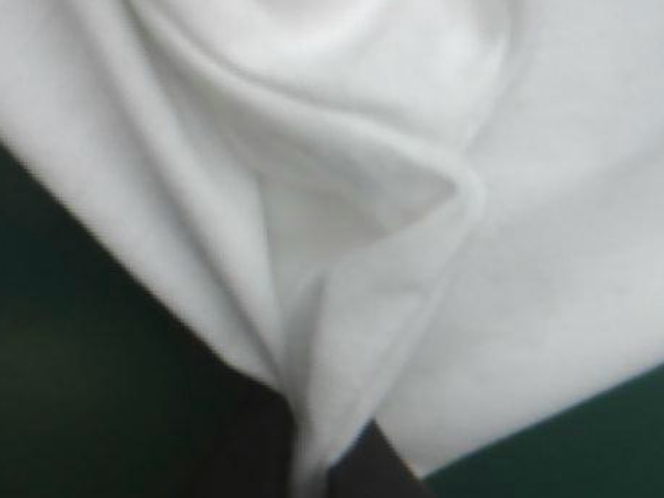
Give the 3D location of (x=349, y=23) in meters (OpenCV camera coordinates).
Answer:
(0.002, -0.031, 0.097)

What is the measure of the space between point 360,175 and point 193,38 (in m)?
0.030

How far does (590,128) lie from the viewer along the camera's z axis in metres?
0.110

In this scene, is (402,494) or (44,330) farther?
(44,330)

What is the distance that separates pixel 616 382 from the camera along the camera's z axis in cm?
12.4

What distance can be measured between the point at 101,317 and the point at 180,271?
0.017m

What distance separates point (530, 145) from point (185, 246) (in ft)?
0.177

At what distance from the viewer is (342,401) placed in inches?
4.11

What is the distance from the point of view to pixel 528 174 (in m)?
0.110

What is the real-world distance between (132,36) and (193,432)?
6.6 centimetres

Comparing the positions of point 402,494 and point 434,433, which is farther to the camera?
point 434,433

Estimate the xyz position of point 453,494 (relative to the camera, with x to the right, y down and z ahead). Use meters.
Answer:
(0.022, 0.044, 0.130)

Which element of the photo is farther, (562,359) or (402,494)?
(562,359)

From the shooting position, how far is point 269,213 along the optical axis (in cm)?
10.7

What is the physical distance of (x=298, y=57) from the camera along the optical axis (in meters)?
0.096

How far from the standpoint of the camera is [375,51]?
0.099 metres

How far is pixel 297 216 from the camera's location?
0.353 ft
